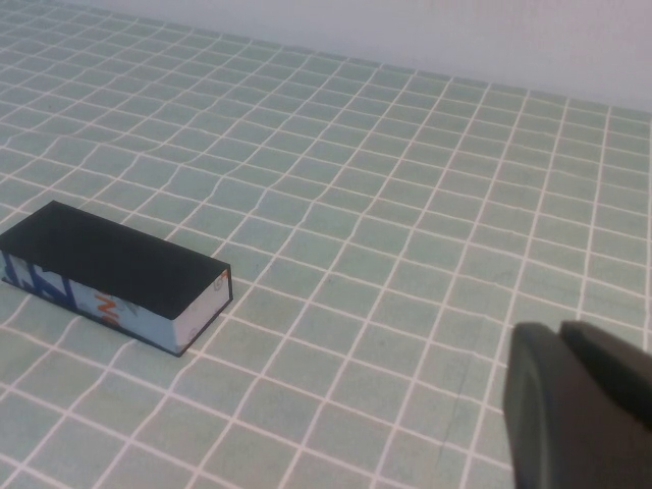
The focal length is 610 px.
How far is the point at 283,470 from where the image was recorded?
1.186ft

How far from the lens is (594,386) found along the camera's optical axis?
3.53 inches

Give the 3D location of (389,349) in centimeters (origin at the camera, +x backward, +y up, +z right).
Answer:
(-43.7, -7.0, 5.2)

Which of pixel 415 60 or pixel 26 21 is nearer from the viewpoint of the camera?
pixel 415 60

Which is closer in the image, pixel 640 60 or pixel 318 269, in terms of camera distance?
pixel 318 269

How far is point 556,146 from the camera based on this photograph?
0.674 m

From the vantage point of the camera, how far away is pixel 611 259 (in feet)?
1.717

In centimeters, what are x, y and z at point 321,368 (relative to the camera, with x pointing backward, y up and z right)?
(-42.2, -8.1, 0.3)

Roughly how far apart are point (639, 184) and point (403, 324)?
12.76 inches

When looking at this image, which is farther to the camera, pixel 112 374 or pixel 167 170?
pixel 167 170

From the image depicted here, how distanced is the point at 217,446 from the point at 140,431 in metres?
0.050

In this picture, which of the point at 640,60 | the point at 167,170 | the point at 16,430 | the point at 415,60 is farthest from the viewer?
the point at 415,60

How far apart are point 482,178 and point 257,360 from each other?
12.63 inches

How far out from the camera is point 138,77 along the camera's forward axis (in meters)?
0.794

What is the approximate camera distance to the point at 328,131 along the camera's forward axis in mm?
692

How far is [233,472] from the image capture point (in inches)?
14.18

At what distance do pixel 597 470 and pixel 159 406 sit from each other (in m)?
0.360

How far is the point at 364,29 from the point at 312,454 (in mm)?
625

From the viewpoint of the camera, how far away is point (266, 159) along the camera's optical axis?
0.641 metres

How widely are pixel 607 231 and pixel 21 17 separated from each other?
2.953ft

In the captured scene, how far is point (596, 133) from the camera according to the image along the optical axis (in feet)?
2.287

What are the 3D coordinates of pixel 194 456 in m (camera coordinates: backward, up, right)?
(-0.367, -0.122, -0.073)

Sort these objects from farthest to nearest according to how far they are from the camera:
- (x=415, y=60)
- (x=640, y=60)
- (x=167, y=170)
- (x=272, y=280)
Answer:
(x=415, y=60), (x=640, y=60), (x=167, y=170), (x=272, y=280)
